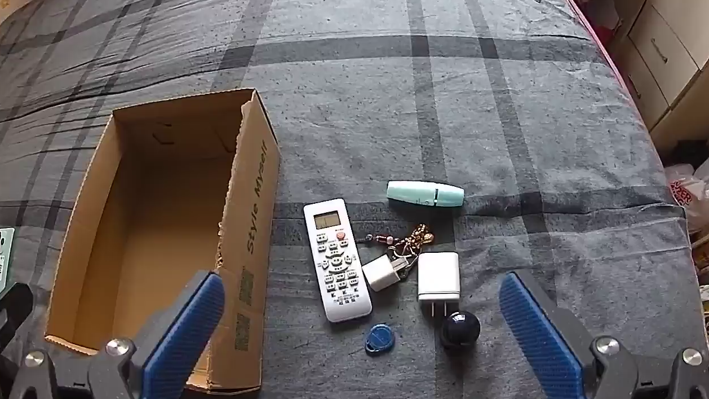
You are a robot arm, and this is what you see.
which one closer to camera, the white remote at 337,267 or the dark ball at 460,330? The dark ball.
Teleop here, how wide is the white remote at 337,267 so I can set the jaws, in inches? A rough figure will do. 2 inches.
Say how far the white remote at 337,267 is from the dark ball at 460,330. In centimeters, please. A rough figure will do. 14 centimeters.
